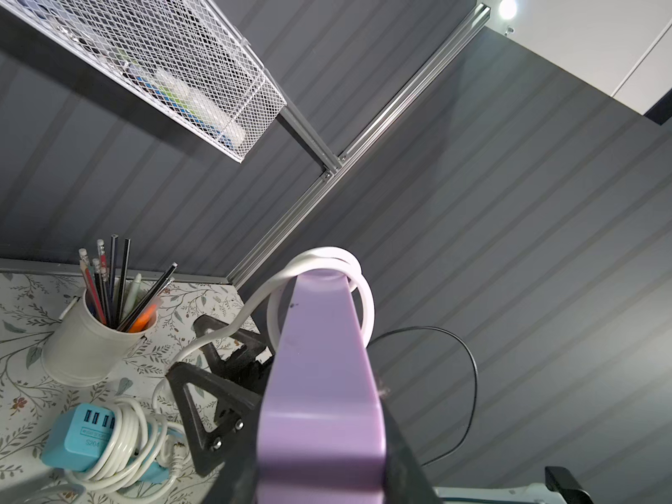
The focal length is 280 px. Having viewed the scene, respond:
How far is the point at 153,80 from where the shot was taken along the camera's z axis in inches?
12.17

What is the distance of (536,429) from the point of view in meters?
0.584

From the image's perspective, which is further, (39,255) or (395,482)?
(39,255)

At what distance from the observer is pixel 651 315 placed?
0.550m

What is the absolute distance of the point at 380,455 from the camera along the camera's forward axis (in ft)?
0.209

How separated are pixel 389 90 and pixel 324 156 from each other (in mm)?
226

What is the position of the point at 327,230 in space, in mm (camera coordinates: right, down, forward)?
(-27, -56, 795)

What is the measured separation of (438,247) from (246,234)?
1.630 ft

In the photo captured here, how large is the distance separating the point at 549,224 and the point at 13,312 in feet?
3.069

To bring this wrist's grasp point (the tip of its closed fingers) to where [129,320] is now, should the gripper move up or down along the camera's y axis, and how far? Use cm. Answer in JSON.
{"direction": "down", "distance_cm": 4.1}

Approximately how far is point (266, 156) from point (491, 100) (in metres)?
0.545

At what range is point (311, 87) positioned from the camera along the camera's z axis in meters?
0.556

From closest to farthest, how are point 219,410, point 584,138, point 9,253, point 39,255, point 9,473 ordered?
point 219,410
point 9,473
point 9,253
point 39,255
point 584,138

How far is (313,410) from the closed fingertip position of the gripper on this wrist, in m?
0.033

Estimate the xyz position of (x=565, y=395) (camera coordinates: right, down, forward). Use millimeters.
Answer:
(441, 259, 577)

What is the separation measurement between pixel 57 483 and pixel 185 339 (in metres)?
0.274

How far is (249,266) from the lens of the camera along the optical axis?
0.846 metres

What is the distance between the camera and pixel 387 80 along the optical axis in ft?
2.266

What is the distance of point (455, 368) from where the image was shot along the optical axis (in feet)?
2.120

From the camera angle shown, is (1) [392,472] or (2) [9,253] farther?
(2) [9,253]

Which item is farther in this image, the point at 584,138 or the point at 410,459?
the point at 584,138

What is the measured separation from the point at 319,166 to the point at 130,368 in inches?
23.07

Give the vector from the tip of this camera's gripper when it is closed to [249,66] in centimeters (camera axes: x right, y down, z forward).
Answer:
(-9.9, -26.1, 24.1)

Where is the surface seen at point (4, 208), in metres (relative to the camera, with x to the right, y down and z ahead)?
(-0.466, -0.058, 0.365)

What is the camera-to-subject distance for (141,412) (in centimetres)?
34.2

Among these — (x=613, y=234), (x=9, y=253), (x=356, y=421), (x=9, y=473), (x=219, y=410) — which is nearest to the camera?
(x=356, y=421)

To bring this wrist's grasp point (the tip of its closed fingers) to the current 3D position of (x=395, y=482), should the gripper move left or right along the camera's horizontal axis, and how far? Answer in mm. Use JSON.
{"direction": "right", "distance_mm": 20}
